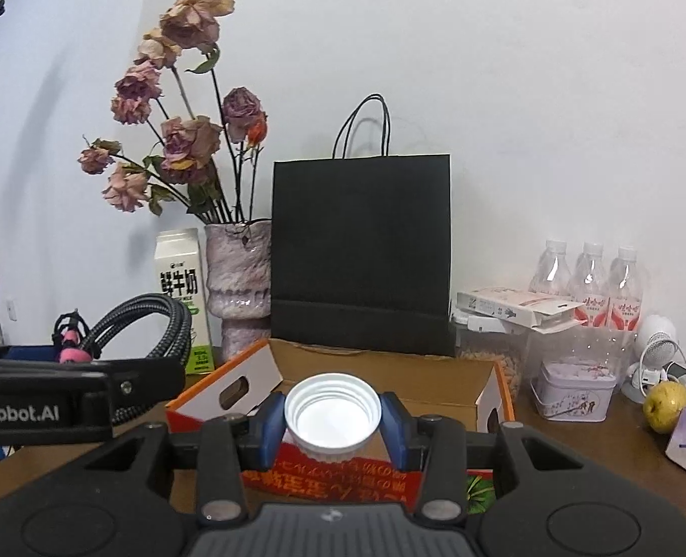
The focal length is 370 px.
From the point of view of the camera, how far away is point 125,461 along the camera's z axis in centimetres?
7.2

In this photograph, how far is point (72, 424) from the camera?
0.231ft

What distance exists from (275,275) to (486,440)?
0.468m

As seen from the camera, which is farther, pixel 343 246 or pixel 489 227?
pixel 489 227

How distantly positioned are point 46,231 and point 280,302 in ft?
3.059

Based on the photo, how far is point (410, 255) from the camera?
0.462 meters

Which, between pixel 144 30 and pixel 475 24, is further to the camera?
pixel 144 30

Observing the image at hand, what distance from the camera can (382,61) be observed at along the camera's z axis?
1.755 ft

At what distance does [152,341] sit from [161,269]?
1.162ft

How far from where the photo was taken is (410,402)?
1.566 ft

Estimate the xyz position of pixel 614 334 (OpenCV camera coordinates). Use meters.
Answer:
(0.400, 0.071, 0.440)

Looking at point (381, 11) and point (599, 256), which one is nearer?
point (599, 256)

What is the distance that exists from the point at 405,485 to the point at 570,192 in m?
0.474

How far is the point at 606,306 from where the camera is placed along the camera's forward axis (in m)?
0.444

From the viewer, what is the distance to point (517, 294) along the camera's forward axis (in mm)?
467

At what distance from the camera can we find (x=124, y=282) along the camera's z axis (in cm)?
79.6

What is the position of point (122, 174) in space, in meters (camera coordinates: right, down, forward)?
(-0.315, -0.158, 0.458)

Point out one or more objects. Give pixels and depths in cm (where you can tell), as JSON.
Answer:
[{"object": "white screw cap", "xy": [332, 410], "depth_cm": 12.8}, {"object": "yellow-green fruit", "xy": [667, 405]}, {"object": "black paper bag", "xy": [359, 257], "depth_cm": 48.9}, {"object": "tin", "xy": [577, 391], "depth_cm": 39.4}]
